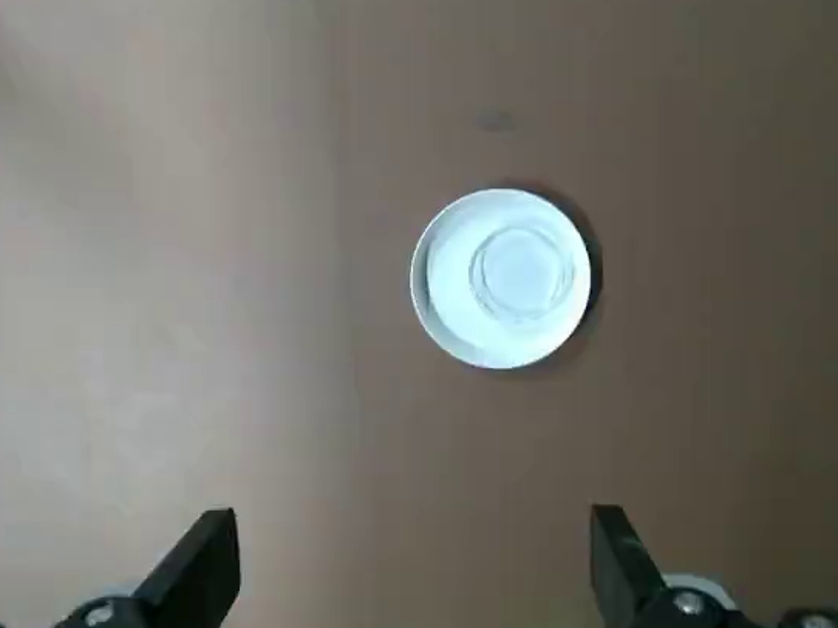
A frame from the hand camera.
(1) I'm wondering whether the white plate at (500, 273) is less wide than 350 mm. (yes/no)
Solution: Yes
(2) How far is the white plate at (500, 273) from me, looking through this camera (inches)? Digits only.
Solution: 24.5
